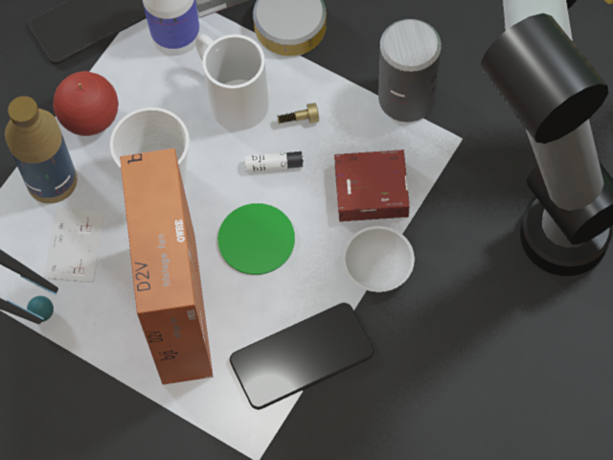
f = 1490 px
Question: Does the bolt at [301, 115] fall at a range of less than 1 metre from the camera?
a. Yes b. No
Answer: b

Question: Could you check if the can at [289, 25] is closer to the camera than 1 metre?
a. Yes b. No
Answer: b

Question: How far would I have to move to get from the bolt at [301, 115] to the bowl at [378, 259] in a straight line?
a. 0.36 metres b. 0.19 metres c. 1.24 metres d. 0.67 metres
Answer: b

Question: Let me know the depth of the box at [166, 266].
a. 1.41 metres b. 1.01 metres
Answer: a

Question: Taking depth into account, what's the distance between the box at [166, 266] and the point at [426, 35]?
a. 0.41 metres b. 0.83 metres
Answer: a

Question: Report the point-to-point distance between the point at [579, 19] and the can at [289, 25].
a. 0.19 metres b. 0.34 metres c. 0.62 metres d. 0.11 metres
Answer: b

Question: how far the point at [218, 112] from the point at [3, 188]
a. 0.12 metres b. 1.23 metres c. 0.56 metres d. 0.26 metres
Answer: d

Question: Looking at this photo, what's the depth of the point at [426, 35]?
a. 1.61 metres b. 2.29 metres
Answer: a

